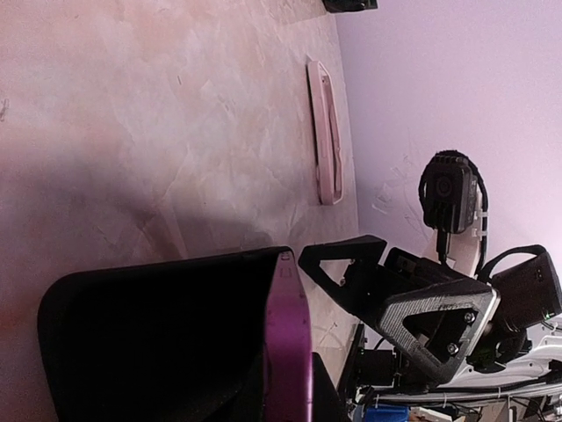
Of the spot at pixel (297, 245) and the spot at pixel (234, 90), the one farther from the camera is the spot at pixel (297, 245).
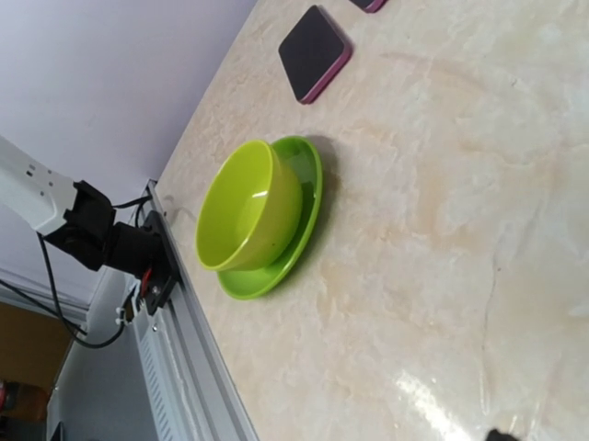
Of the spot at pixel (197, 231) and the spot at pixel (513, 216), the one farther from the camera is the spot at pixel (197, 231).
